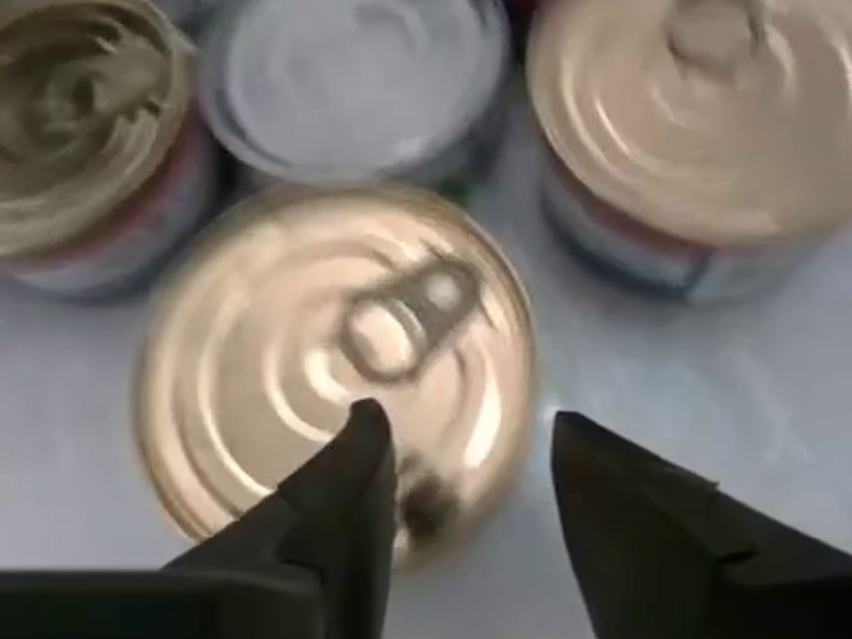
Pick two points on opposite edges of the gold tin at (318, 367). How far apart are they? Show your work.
Actual size ≈ 8.3 cm
Endpoints: (145, 342), (532, 398)
Size in pixels = √((532 − 145)² + (398 − 342)²) = 391 px
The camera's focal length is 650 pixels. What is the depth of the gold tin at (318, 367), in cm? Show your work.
Distance = focal length × actual size / size in pixels = 650 × 8.3 / 391 = 13.8 cm
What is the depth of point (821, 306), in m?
0.164
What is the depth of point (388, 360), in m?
0.133
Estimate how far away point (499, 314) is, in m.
0.133
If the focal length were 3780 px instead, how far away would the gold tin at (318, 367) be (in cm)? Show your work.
Distance = focal length × actual size / size in pixels = 3780 × 8.3 / 391 = 80.2 cm
